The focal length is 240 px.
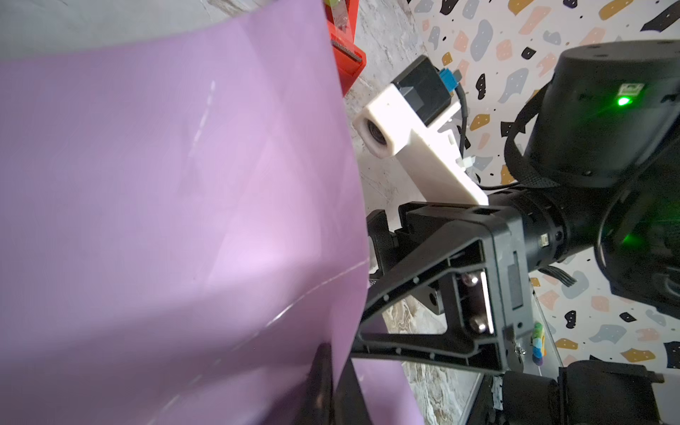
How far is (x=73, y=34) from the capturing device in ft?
0.444

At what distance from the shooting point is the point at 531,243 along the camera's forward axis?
0.142 metres

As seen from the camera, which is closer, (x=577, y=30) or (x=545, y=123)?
(x=545, y=123)

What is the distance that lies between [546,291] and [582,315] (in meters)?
0.070

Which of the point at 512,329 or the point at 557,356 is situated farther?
the point at 557,356

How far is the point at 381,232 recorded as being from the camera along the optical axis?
0.191m

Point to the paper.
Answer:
(165, 183)

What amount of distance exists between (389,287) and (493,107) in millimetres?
558

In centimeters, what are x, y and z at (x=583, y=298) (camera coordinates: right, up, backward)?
(51.8, -14.2, -49.4)

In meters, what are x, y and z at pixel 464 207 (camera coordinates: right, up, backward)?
(0.075, 0.009, -0.137)

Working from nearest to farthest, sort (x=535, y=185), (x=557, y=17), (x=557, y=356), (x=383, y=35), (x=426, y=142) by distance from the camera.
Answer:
(x=426, y=142) → (x=535, y=185) → (x=383, y=35) → (x=557, y=17) → (x=557, y=356)

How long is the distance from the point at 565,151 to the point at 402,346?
0.136m

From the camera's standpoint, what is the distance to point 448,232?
0.365ft

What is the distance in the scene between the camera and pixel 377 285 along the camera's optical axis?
4.34 inches

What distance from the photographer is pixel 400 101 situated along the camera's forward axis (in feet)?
0.420

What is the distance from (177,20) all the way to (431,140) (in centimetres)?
19.9

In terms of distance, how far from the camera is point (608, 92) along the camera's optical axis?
112mm

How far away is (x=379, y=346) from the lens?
0.374 ft
